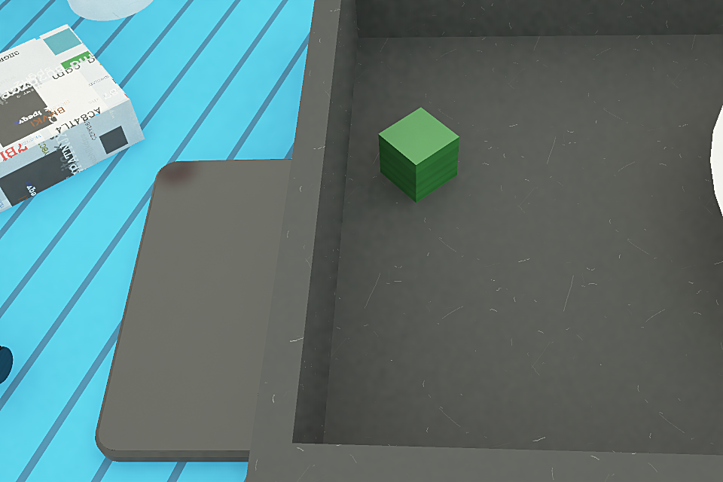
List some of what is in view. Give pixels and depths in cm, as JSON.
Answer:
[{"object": "cube", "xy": [419, 154], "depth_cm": 37.0}]

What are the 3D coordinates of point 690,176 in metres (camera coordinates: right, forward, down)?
(0.157, 0.387, -0.031)

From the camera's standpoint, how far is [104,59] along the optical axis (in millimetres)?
469

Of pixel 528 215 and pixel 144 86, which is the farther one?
pixel 144 86

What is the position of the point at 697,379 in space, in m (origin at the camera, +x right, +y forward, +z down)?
(0.134, 0.324, 0.055)

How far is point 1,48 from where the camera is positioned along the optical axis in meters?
0.480

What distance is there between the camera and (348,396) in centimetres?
32.7

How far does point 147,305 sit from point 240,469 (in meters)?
0.085

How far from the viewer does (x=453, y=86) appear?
43.5 cm

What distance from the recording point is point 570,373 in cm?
32.8

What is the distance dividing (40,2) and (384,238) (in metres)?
0.288

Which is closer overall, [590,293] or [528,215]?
[590,293]

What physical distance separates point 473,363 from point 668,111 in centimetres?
18.0

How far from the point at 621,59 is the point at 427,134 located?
136 mm

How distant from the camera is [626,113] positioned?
1.363 feet

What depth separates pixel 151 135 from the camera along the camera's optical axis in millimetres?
429

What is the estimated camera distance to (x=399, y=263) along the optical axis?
36.6 centimetres

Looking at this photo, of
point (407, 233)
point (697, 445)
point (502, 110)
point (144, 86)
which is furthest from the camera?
point (144, 86)
